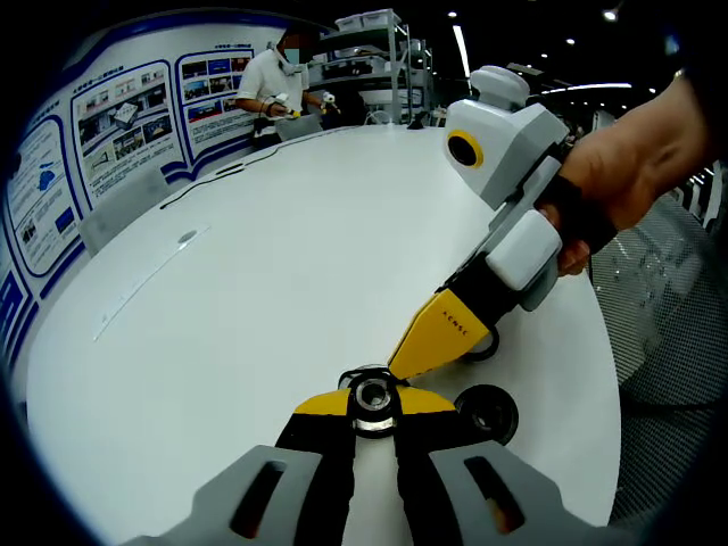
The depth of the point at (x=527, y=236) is 0.082 m.
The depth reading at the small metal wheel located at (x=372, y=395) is 0.125 m.
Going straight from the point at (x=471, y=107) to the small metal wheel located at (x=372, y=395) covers 0.176 m.
